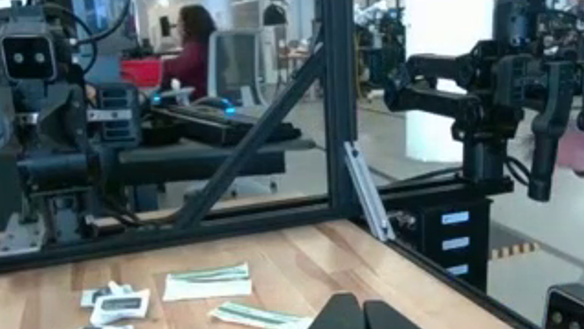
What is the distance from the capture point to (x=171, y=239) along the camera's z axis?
29.34 inches

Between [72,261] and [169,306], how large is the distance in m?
0.202

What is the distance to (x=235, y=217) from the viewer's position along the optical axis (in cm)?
76.4

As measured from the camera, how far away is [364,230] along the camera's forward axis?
709 millimetres

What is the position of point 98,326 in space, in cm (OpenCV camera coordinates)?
(-17.5, 14.7, 53.3)

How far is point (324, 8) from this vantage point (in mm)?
773

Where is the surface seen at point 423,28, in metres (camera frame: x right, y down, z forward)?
(0.851, -0.870, 3.915)

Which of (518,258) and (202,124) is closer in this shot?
(202,124)

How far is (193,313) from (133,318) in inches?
2.19

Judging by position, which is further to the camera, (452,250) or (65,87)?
(452,250)

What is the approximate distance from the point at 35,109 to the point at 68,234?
0.208 metres

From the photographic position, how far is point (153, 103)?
1260 millimetres

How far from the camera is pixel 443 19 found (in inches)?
152.66

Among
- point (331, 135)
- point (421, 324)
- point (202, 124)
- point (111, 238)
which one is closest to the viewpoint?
point (421, 324)

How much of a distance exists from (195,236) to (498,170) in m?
0.463

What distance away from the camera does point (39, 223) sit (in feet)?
2.414

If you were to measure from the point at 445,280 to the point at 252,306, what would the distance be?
187mm

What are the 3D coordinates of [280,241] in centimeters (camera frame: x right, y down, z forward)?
(-1.4, 9.2, 69.7)

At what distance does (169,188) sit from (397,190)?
392mm

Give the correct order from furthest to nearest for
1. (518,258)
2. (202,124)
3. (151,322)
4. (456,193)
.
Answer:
(518,258), (202,124), (456,193), (151,322)

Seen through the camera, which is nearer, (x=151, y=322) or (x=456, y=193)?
(x=151, y=322)

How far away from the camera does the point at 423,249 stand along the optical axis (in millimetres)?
866

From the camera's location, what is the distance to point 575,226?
236.6 cm
